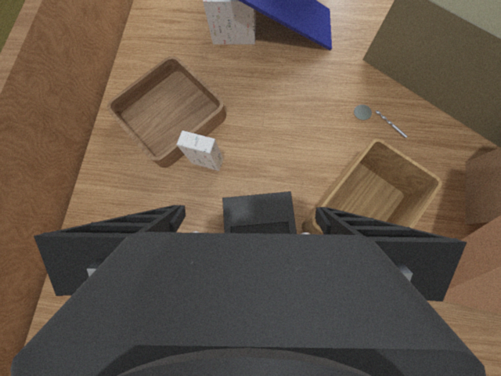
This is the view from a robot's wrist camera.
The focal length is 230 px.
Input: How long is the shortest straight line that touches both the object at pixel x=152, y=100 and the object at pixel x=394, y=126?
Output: approximately 212 millimetres
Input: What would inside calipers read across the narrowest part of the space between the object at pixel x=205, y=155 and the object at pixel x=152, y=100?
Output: approximately 9 millimetres
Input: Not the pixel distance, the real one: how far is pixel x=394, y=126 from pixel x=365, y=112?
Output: approximately 43 millimetres
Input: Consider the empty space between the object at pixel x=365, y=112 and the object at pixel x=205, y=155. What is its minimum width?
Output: approximately 195 millimetres
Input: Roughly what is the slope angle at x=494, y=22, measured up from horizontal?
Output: approximately 0 deg
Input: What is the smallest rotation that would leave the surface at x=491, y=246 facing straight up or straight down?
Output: approximately 90 deg
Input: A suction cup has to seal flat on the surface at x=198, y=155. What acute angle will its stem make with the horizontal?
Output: approximately 0 deg
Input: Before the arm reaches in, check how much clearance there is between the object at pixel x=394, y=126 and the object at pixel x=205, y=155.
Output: approximately 224 millimetres
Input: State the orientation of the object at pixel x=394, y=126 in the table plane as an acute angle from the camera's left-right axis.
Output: approximately 51 deg
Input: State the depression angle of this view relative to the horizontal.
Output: approximately 75 deg
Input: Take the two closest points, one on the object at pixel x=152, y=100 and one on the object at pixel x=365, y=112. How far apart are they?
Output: approximately 182 millimetres
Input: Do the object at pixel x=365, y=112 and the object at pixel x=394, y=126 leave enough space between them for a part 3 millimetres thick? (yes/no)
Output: yes
